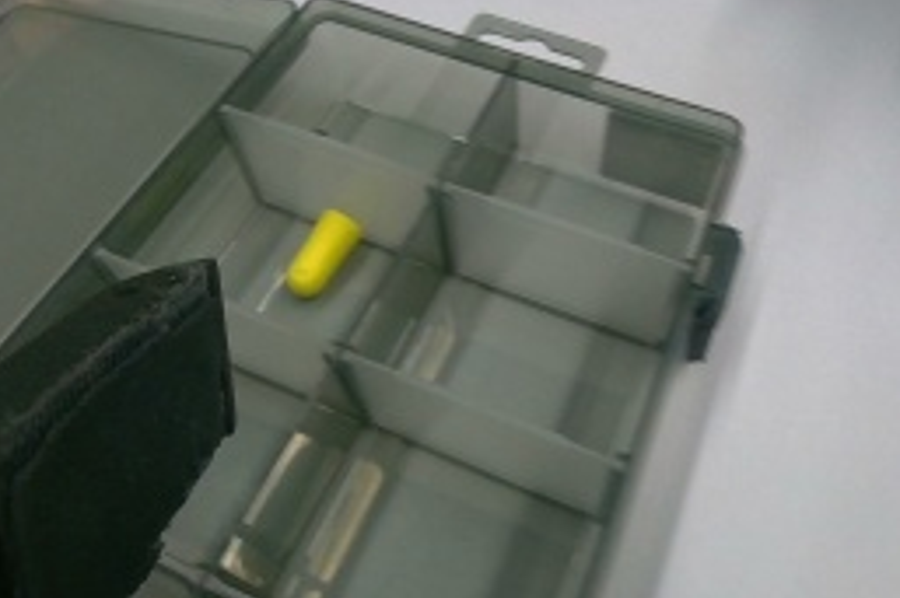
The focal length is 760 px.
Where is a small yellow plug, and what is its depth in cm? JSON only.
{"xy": [334, 239], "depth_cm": 21.1}
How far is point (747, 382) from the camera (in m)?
0.205
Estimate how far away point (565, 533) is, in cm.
18.0
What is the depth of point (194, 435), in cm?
7.9
